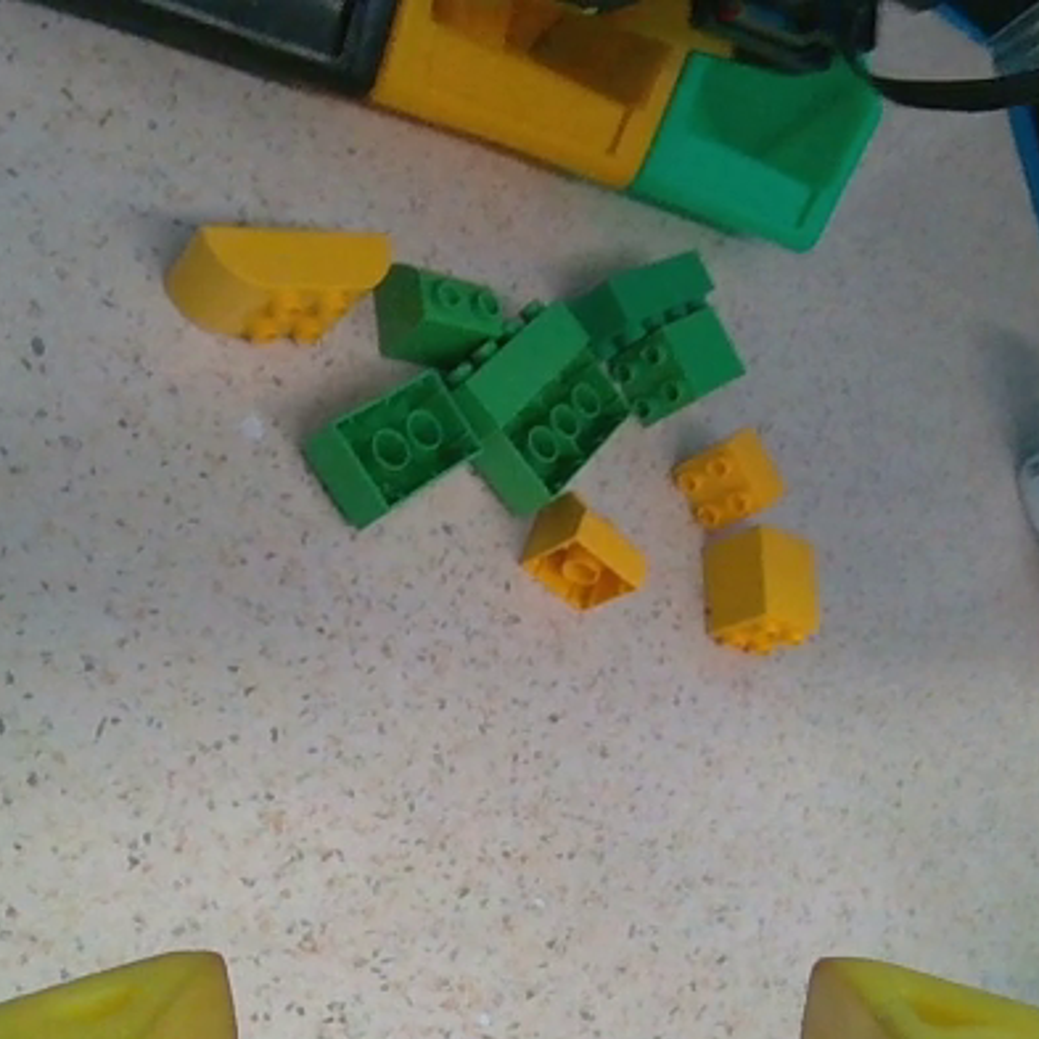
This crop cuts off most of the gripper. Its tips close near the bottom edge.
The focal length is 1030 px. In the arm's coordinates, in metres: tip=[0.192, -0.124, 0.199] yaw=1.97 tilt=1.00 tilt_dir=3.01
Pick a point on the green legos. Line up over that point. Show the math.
Green legos: pixel (503, 408)
Going straight down, the gripper lands at: (11, 998)
Error right in the image: about 0.115 m
Error up in the image: about 0.183 m
Image right, in the arm's axes = (cos(yaw), sin(yaw)) = (cos(1.97), sin(1.97)) = (-0.389, 0.921)
Image up, in the arm's axes = (-sin(yaw), cos(yaw)) = (-0.921, -0.389)
Move = error right * image right + error up * image up = 0.115 * (-0.389, 0.921) + 0.183 * (-0.921, -0.389) = (-0.213, 0.035) m
Target = tip + move = (0.192, -0.124) + (-0.213, 0.035) = (-0.021, -0.089) m
Length of the move = sqrt((-0.213)^2 + 0.035^2) = 0.216 m
Lined up to begin with (within 0.02 m)? 0.216 >= 0.02, so no
